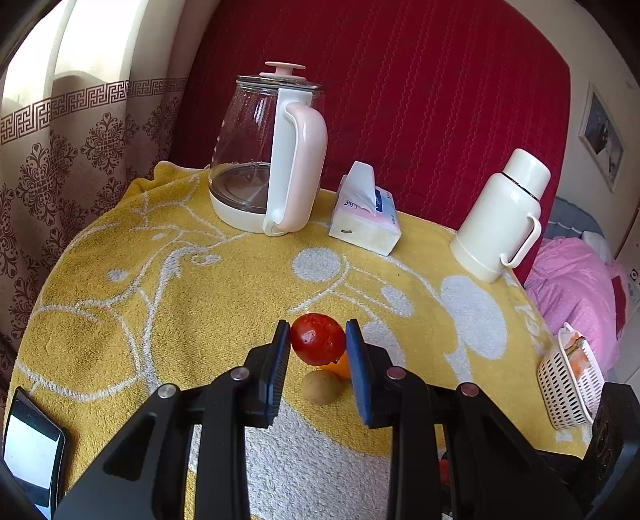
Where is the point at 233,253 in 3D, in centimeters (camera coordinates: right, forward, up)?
(-9.1, 25.4, 1.2)

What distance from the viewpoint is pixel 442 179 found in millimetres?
796

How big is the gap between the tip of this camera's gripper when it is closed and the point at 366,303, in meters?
0.126

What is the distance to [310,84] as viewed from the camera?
220 mm

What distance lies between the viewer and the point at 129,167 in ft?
1.636

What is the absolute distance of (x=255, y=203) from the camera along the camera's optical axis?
0.887ft

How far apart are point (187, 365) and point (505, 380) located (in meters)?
0.340

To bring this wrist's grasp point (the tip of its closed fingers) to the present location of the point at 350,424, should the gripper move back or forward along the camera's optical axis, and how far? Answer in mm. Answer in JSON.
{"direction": "forward", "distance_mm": 25}

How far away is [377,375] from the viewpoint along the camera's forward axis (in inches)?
3.12

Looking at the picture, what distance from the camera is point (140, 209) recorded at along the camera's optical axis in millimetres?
241

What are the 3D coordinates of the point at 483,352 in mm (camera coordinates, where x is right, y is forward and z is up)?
(205, 241, -110)

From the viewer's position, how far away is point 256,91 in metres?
0.204

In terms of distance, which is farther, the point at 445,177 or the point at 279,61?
the point at 445,177

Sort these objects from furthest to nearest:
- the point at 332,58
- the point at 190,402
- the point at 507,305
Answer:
the point at 332,58 > the point at 507,305 > the point at 190,402

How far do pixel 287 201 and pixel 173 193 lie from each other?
0.583 ft

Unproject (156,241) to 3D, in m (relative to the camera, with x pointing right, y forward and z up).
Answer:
(-0.177, 0.229, 0.024)

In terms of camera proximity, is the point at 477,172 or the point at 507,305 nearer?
the point at 507,305

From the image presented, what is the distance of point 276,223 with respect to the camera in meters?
0.255

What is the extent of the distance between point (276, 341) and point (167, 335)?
0.384 feet

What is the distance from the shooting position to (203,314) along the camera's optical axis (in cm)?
18.7

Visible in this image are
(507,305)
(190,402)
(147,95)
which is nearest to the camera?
(190,402)

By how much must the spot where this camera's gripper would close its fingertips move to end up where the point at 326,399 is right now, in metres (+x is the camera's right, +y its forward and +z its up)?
(0.006, 0.023, -0.060)

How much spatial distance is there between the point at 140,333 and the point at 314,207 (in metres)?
0.294

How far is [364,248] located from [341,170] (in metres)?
0.543

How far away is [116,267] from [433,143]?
93.8 centimetres

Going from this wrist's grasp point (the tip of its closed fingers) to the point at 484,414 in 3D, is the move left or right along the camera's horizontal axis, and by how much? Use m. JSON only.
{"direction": "right", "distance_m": 0.051}

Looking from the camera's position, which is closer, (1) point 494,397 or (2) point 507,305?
(1) point 494,397
